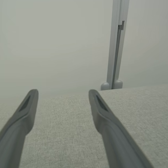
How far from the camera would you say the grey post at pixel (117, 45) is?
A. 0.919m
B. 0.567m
B
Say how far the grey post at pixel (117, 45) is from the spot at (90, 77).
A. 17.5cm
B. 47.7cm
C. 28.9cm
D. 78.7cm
A
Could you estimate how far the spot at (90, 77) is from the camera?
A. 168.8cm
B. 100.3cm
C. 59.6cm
C
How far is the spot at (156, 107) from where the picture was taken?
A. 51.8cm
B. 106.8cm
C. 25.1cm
C
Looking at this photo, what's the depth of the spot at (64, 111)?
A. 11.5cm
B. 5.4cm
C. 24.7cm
C
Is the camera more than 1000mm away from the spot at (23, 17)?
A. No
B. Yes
A
